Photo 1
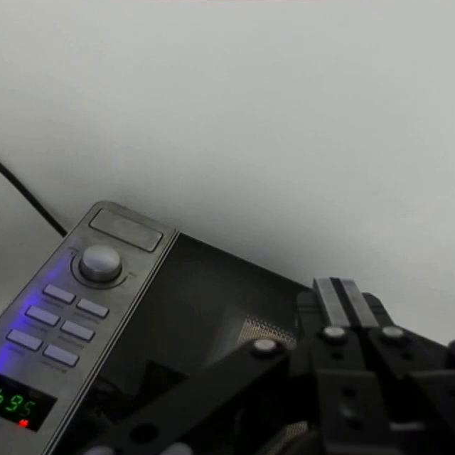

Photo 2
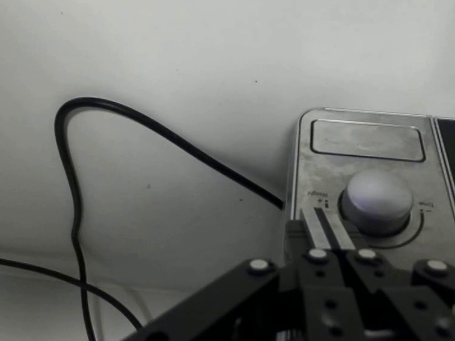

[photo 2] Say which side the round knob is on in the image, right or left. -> Right
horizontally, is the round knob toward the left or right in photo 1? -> Left
